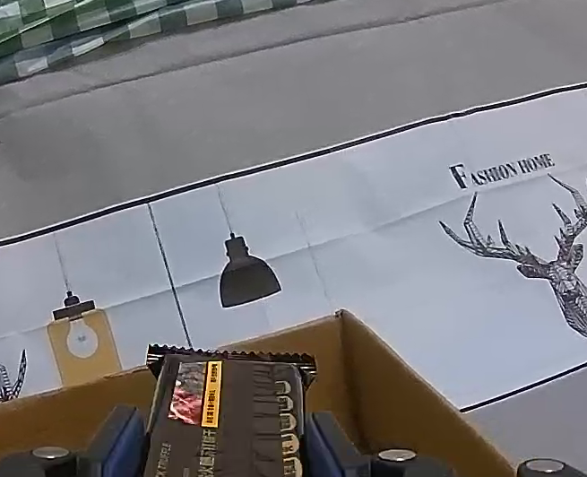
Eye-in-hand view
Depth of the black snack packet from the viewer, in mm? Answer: Maybe 127 millimeters.
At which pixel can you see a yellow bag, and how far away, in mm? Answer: I don't see a yellow bag.
